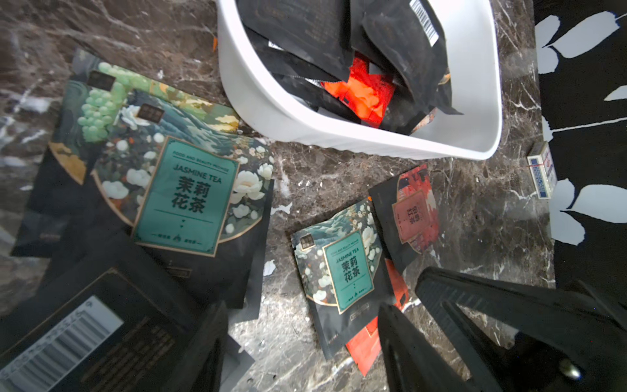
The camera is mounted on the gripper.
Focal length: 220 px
Between the surface at (x=413, y=105) and the surface at (x=425, y=88), the nearer to the camera turns out to be the surface at (x=425, y=88).
In this photo, of the surface at (x=233, y=372) and the surface at (x=346, y=249), the one closer to the camera is the surface at (x=233, y=372).
The distance between the camera and the surface at (x=137, y=377) comes out to 0.093 m.
Along the camera's viewing axis, the surface at (x=64, y=170) is 0.098 m out.
The surface at (x=418, y=117) has a depth from the camera of 0.205 m.
The vector from the surface at (x=418, y=117) to the surface at (x=233, y=372) has a length of 0.226 m.
